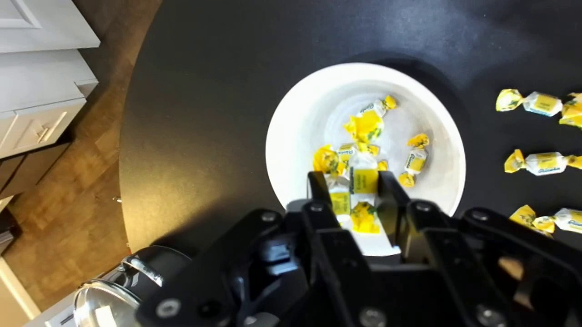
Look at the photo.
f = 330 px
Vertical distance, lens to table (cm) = 31.7
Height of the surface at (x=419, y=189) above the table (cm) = 2.7
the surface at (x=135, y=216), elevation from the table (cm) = 0.0
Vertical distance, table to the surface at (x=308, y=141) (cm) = 2.7
